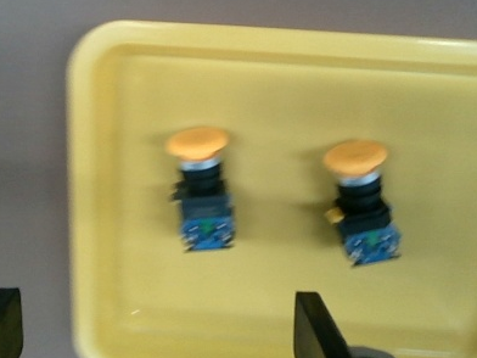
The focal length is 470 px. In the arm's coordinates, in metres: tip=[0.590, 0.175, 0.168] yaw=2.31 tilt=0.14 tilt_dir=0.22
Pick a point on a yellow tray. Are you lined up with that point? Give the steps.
Yellow tray: pixel (476, 118)
Spot straight below the gripper: (190, 173)
Gap right in the picture ≈ 0.190 m
Gap up in the picture ≈ 0.029 m
Picture right, in the arm's axes = (cos(yaw), sin(yaw)) = (cos(2.31), sin(2.31)) = (-0.674, 0.739)
Picture up, in the arm's axes = (-sin(yaw), cos(yaw)) = (-0.739, -0.674)
Move = gap right × picture right + gap up × picture up = 0.190 × (-0.674, 0.739) + 0.029 × (-0.739, -0.674) = (-0.149, 0.121) m
Goal = tip + move = (0.590, 0.175) + (-0.149, 0.121) = (0.441, 0.296) m
Distance to move = √((-0.149)² + 0.121²) = 0.192 m
Lined up (within 0.02 m)? 0.192 ≥ 0.02, so no
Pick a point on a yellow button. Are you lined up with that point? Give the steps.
Yellow button: pixel (200, 143)
Spot straight below the gripper: (190, 173)
Gap right in the picture ≈ 0.007 m
Gap up in the picture ≈ 0.019 m
Picture right, in the arm's axes = (cos(yaw), sin(yaw)) = (cos(2.31), sin(2.31)) = (-0.674, 0.739)
Picture up, in the arm's axes = (-sin(yaw), cos(yaw)) = (-0.739, -0.674)
Move = gap right × picture right + gap up × picture up = 0.007 × (-0.674, 0.739) + 0.019 × (-0.739, -0.674) = (-0.019, -0.008) m
Goal = tip + move = (0.590, 0.175) + (-0.019, -0.008) = (0.571, 0.167) m
Distance to move = √((-0.019)² + (-0.008)²) = 0.021 m
Lined up (within 0.02 m)? 0.021 ≥ 0.02, so no
